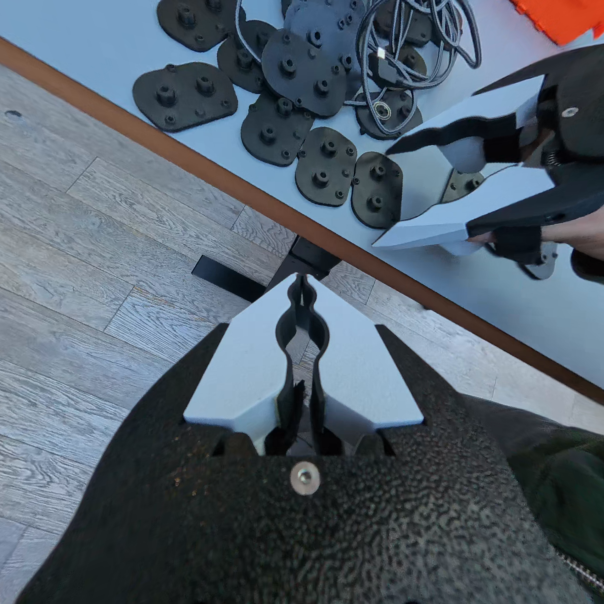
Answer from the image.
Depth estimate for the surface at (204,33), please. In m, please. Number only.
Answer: 0.198
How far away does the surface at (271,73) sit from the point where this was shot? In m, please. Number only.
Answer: 0.195
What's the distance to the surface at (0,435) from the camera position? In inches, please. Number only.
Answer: 26.5
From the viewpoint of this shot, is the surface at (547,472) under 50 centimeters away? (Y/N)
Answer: Y
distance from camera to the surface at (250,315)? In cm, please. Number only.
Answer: 10.0
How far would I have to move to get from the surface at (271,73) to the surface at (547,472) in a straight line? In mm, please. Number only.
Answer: 366
